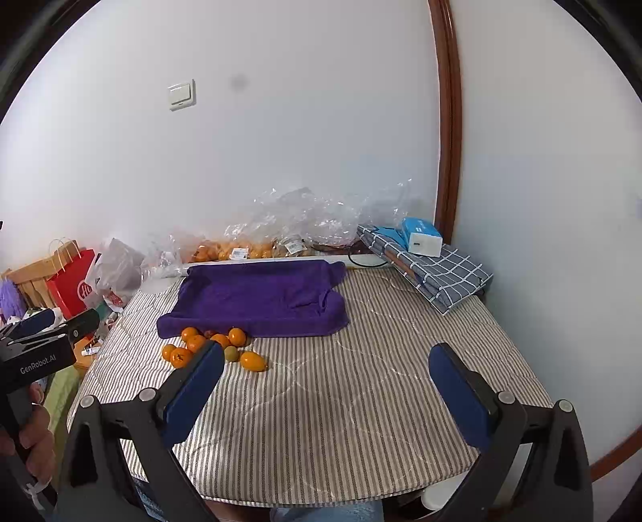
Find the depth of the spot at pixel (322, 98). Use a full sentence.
The distance from the camera to the spot at pixel (322, 98) comes out to 56.4 centimeters.
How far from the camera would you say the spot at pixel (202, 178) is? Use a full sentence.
The distance from the camera to the spot at pixel (202, 178) is 63.6 centimeters.
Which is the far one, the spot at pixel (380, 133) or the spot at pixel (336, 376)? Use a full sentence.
Given the spot at pixel (380, 133) and the spot at pixel (336, 376), the farther one from the lens is the spot at pixel (380, 133).
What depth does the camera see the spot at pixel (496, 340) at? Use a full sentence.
The spot at pixel (496, 340) lies at roughly 39.1 centimeters from the camera.
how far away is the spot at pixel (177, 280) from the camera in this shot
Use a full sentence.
The camera is separated from the spot at pixel (177, 280) by 60.5 centimeters.
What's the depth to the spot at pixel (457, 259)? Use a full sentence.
The spot at pixel (457, 259) appears at a camera distance of 58.4 centimeters.
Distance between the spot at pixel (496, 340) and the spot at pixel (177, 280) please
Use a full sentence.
Measured in 3D, the distance from the spot at pixel (496, 340) to the spot at pixel (177, 280) is 79.0 centimeters.
